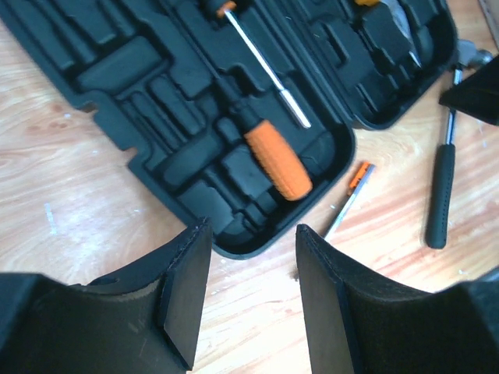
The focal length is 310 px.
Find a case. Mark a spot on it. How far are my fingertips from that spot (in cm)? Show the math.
Where the fingertips would meet: at (252, 227), depth ≈ 14.9 cm
Case: at (144, 60), depth ≈ 19.5 cm
Ahead = object depth − fingertip depth = 19.5 − 14.9 = 4.6 cm
Right of the fingertips ≈ -7.0 cm
Down from the fingertips ≈ -10.2 cm
Straight-line distance = √(ahead² + right² + down²) = √(4.6² + (-7.0)² + (-10.2)²) = 13.2 cm
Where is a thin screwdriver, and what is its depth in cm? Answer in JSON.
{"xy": [361, 178], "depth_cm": 27.4}
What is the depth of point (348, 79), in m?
0.242
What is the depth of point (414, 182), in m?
0.308
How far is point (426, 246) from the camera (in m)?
0.318
